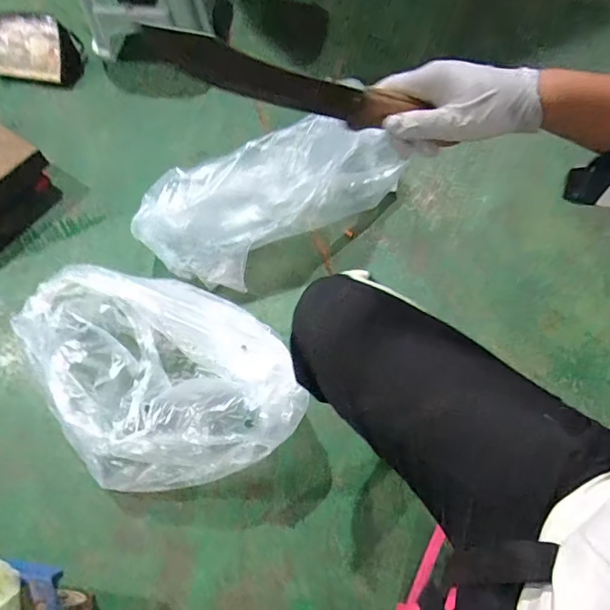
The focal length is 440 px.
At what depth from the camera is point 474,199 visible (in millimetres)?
1158

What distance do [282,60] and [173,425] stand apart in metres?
1.36

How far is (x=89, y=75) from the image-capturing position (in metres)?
1.37

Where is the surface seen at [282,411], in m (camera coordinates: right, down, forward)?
(-0.037, 0.174, 0.712)

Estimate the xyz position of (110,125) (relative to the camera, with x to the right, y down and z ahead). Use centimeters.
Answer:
(-60.0, -55.5, 134.8)

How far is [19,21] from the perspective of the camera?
1.37m

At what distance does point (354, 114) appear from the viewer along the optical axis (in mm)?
359

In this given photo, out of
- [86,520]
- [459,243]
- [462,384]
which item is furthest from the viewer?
[459,243]

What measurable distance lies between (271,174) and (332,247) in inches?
10.34

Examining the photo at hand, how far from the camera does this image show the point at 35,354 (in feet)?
2.75

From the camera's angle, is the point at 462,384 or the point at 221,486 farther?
the point at 221,486

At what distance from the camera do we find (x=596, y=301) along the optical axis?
1.00 m

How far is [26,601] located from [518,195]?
51.85 inches

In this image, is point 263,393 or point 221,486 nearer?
point 263,393

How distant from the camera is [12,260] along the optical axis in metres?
1.12

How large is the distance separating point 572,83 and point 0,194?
1.25m

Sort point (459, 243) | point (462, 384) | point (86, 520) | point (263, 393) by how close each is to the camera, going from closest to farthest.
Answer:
1. point (462, 384)
2. point (263, 393)
3. point (86, 520)
4. point (459, 243)

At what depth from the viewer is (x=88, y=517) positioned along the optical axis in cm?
84.5

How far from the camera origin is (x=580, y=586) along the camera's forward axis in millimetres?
318

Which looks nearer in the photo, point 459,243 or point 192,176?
point 192,176

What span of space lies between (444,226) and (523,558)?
88.4cm

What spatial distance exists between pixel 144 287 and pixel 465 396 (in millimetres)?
649

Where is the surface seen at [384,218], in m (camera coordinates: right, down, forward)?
(0.203, -0.222, 1.116)
